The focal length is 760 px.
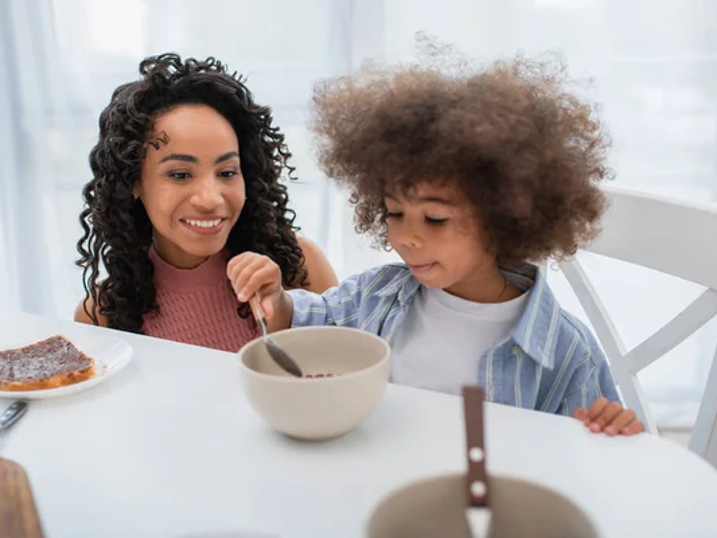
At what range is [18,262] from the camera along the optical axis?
2.40 m

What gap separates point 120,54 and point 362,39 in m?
0.73

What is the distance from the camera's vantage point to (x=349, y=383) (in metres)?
0.65

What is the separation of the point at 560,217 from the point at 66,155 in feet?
5.95

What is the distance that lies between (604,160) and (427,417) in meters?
0.49

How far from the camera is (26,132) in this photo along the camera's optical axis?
2.32 metres

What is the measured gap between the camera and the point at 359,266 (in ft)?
7.62

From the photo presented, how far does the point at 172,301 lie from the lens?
56.3 inches

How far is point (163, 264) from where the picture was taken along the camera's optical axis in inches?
56.6

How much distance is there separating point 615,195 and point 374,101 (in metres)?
0.37

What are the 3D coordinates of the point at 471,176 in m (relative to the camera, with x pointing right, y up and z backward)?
(0.14, 0.11, -0.92)

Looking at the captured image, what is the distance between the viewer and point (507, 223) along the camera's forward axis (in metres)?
0.96

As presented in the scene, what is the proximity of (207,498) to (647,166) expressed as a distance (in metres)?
1.90

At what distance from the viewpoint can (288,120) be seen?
2.26 m

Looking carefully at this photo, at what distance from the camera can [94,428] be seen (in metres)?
0.76

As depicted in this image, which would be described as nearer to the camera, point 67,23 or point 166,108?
point 166,108

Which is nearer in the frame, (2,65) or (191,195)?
(191,195)

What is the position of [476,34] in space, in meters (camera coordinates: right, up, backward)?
(0.33, 0.66, -2.13)

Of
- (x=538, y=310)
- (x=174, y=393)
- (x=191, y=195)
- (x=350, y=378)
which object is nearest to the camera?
(x=350, y=378)

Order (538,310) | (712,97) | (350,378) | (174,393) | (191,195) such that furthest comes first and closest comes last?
(712,97)
(191,195)
(538,310)
(174,393)
(350,378)

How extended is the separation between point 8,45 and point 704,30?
6.51 feet

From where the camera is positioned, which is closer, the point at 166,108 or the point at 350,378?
the point at 350,378

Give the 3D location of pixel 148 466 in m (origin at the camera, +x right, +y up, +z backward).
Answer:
(-0.19, -0.18, -0.68)
